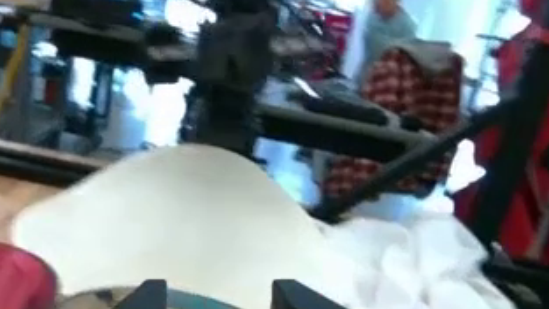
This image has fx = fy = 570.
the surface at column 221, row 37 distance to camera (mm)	543
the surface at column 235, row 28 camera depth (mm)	545
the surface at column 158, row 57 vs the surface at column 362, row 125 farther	surface at column 362, row 125
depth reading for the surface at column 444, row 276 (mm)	628
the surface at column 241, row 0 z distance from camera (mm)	586
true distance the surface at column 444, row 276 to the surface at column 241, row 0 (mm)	355
